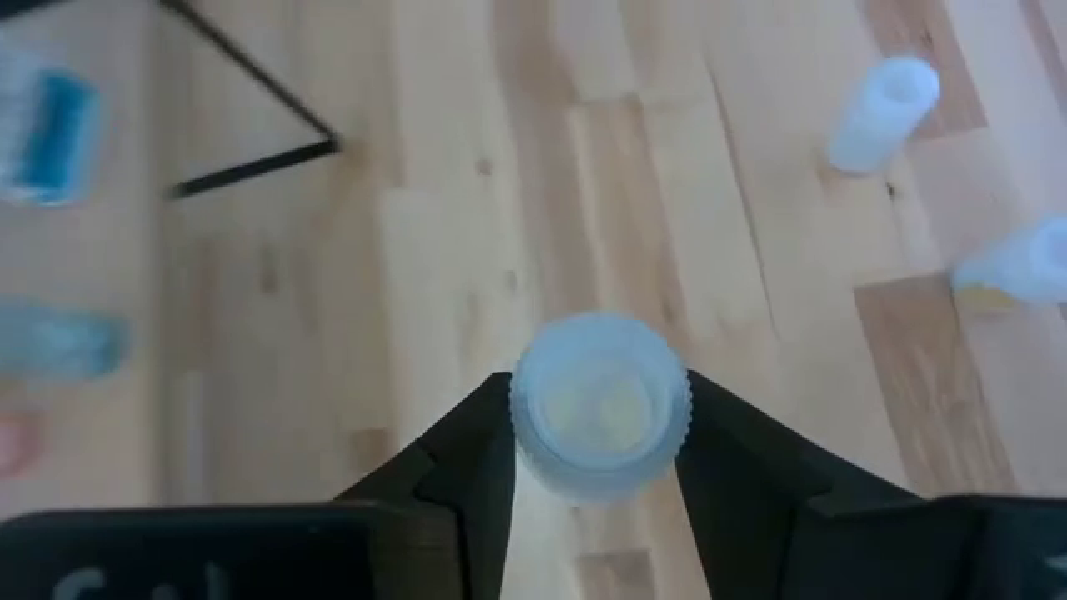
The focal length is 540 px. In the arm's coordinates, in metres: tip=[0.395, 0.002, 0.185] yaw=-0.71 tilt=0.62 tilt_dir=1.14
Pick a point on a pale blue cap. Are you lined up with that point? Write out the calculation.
Pale blue cap: pixel (601, 409)
Going straight down, the gripper lands at: (588, 401)
Gap right in the picture ~ 0.005 m
Gap up in the picture ~ -0.002 m
Picture right, in the arm's axes = (cos(yaw), sin(yaw)) = (cos(-0.71), sin(-0.71)) = (0.758, -0.652)
Picture up, in the arm's axes = (-sin(yaw), cos(yaw)) = (0.652, 0.758)
Move = gap right * picture right + gap up * picture up = 0.005 * (0.758, -0.652) + (-0.002) * (0.652, 0.758) = (0.002, -0.005) m
Goal = tip + move = (0.395, 0.002) + (0.002, -0.005) = (0.397, -0.003) m
Length of the move = sqrt(0.002**2 + (-0.005)**2) = 0.005 m
Lined up (within 0.02 m)? 0.005 < 0.02, so yes
